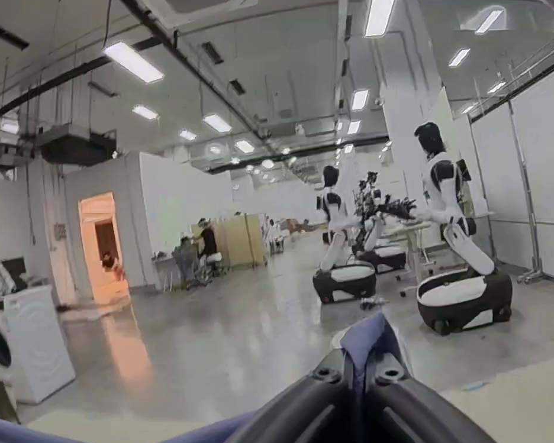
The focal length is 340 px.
> Which one is closer to the lens, the spot at (519,258) or the spot at (161,310), in this image?
[A] the spot at (161,310)
[B] the spot at (519,258)
[B]
> Compared with the spot at (287,319), is the spot at (81,291) closer to the camera?
[A] Yes
[B] No
[B]
> Taking depth into account, what's the distance between the spot at (519,258) and the spot at (349,20)?
[A] 570 centimeters
[B] 291 centimeters
[A]
> distance from camera to the spot at (528,403)?
[A] 127 centimeters
[B] 277 centimeters
[C] 58 centimeters
[D] 27 centimeters
[C]
